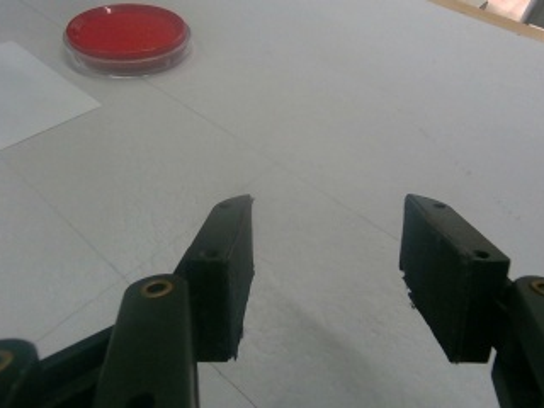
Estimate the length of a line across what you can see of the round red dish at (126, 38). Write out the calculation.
Real size ≈ 7.4 cm
Opposite edges: (65, 39), (187, 39)
Size in the image = 187 - 65 = 122 px
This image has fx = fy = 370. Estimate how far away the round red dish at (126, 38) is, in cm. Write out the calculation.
Depth = focal length * real size / size in the image = 370 * 7.4 / 122 = 22.4 cm
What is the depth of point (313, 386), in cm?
12.5
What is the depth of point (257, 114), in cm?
22.1
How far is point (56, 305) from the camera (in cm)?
13.4
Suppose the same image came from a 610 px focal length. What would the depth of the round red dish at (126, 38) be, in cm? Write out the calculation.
Depth = focal length * real size / size in the image = 610 * 7.4 / 122 = 37.0 cm
